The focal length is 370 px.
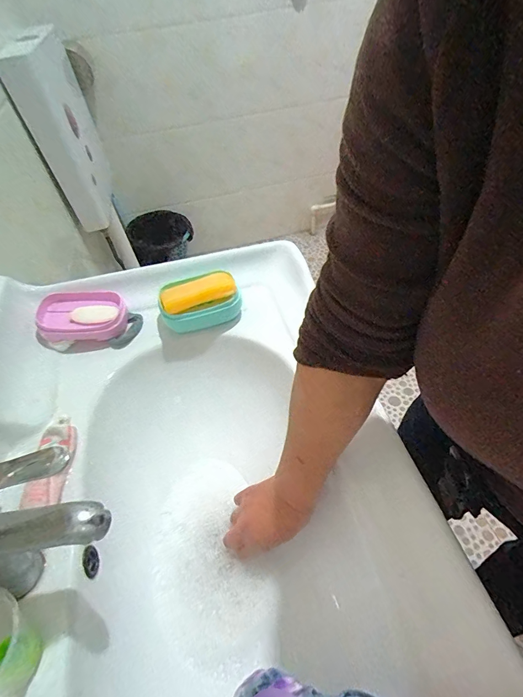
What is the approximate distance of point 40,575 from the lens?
13.68 inches

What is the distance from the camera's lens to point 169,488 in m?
0.514

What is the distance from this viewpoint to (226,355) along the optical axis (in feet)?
1.863

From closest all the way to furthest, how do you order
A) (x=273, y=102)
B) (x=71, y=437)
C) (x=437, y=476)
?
(x=437, y=476), (x=71, y=437), (x=273, y=102)

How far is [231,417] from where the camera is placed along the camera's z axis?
56.4 centimetres

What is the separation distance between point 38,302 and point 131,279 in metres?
0.139

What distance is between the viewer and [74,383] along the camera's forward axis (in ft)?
1.691

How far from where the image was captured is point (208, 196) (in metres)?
1.822

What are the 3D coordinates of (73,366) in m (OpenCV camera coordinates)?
(-0.269, 0.026, 0.528)

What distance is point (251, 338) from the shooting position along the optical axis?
1.885 ft

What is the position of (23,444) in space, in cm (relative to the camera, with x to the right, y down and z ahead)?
(-27.8, 11.3, 43.2)

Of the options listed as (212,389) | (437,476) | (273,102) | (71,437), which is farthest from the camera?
(273,102)

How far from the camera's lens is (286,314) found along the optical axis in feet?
1.938

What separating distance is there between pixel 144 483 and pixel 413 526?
342 mm

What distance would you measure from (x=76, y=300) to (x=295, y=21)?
152.1cm

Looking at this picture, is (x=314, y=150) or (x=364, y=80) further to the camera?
(x=314, y=150)

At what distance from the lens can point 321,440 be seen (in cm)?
35.0

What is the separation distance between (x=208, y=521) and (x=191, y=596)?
8.6 centimetres

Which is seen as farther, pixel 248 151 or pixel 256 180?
pixel 256 180

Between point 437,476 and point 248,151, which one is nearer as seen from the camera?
point 437,476

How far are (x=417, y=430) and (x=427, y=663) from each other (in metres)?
0.192

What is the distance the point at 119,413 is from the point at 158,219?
3.884ft

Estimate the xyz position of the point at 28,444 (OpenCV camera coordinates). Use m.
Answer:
(-0.275, 0.113, 0.436)
